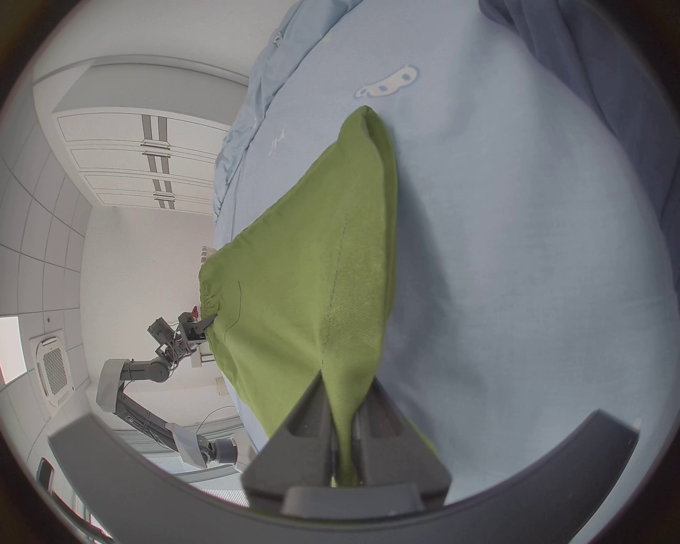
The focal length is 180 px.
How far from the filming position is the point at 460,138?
68 mm

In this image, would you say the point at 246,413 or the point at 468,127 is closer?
the point at 468,127

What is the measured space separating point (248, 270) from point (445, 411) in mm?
255

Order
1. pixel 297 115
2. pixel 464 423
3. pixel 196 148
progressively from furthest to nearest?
1. pixel 196 148
2. pixel 297 115
3. pixel 464 423

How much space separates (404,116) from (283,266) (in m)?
0.156

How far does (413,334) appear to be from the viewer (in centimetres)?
8.7

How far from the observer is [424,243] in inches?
3.36

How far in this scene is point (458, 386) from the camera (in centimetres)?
6.7

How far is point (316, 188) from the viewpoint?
5.17 inches

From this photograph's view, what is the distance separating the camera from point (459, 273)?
0.072 meters

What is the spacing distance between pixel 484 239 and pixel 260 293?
8.49 inches

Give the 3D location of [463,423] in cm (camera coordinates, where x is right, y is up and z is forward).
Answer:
(5.9, -7.2, 6.1)

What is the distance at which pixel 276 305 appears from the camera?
0.575ft

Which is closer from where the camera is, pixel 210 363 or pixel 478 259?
pixel 478 259

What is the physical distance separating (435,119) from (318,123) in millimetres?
142

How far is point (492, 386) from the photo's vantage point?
0.056 metres

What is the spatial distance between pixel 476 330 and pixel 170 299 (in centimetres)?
380.9

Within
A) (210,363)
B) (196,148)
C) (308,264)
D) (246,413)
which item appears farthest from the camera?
(210,363)

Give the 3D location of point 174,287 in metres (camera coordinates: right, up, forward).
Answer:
(-2.818, -0.262, 2.475)

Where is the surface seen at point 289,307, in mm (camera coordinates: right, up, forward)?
(-43, -30, 156)

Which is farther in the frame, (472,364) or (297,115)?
(297,115)

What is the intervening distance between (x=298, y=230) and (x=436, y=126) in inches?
4.95

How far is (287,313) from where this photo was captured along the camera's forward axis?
158 millimetres
